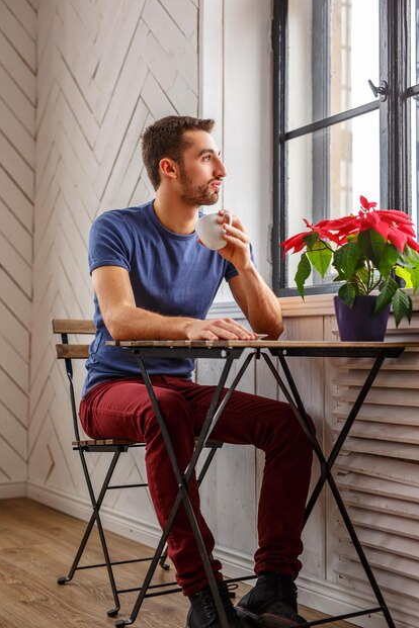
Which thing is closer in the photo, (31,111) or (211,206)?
(211,206)

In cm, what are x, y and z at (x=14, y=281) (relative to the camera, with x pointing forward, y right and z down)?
(413, -103, -17)

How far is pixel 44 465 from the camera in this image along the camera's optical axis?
13.1 ft

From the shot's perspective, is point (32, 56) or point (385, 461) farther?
point (32, 56)

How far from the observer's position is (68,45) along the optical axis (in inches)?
153

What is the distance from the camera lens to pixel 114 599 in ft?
7.35

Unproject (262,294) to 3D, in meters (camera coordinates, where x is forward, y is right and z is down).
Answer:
(2.28, 0.15, -0.06)

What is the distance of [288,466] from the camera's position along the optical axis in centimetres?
205

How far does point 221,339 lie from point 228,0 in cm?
163

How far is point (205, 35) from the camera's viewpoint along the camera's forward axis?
285 centimetres

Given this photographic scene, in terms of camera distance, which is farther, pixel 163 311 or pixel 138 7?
pixel 138 7

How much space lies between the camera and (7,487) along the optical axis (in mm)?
4060

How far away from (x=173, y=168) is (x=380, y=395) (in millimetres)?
933

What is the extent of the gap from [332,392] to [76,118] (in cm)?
218

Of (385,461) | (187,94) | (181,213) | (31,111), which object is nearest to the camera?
(385,461)

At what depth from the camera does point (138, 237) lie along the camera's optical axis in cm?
237

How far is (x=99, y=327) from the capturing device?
2420 millimetres

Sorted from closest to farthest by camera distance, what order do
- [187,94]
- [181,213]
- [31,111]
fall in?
[181,213]
[187,94]
[31,111]

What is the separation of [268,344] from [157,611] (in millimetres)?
970

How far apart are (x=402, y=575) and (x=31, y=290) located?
2.74 m

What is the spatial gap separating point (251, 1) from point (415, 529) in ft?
6.42

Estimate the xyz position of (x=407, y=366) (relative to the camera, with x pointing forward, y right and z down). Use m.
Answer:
(1.98, 0.50, 0.13)

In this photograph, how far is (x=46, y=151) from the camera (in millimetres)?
4090
